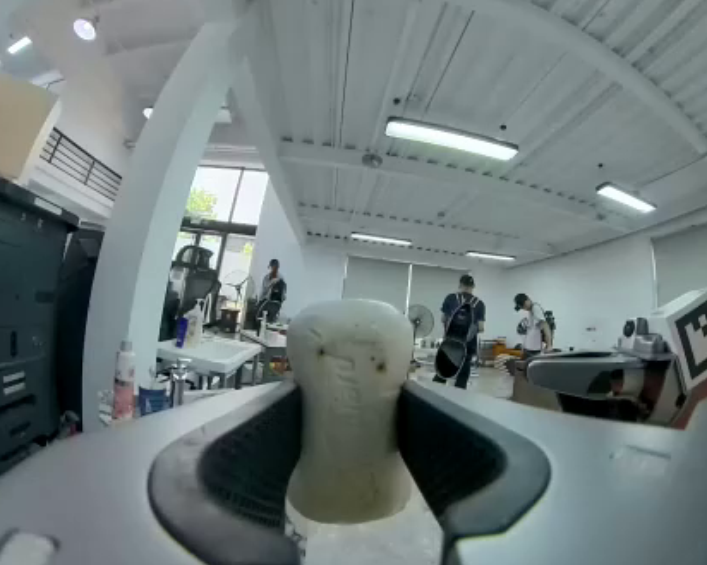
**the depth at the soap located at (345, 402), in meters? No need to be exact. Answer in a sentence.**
The camera is separated from the soap located at (345, 402) by 0.09 meters.

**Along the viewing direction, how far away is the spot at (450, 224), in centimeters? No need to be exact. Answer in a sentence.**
The spot at (450, 224) has a depth from the camera of 458 centimeters.

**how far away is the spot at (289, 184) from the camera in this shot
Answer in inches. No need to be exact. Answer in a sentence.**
The z-distance from the camera to the spot at (289, 184) is 130 inches.

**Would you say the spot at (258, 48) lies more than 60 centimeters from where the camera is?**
Yes.

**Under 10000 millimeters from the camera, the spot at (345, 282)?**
Yes.

